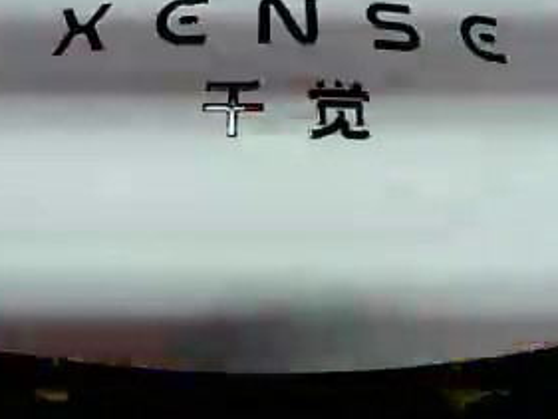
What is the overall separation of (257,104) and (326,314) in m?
0.048

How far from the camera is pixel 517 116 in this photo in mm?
93

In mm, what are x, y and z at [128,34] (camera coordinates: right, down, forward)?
(-37, -43, 92)

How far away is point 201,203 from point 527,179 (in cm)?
7.8

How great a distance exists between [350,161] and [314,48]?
0.028m

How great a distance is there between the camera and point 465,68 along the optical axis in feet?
0.308

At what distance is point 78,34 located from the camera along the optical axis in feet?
0.302

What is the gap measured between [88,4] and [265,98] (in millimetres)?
56

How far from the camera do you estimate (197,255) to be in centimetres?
8.6

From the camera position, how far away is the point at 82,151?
8.7 centimetres

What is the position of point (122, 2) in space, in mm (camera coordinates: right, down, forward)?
(-40, -54, 94)

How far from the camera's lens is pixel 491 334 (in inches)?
3.37

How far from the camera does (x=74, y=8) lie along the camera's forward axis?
0.093 meters

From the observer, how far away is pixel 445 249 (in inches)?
3.46

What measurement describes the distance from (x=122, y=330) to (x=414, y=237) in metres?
0.066

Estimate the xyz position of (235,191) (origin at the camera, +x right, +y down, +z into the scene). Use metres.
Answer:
(-0.009, -0.004, 0.088)

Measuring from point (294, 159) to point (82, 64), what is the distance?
57mm

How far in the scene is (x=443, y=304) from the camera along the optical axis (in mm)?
86
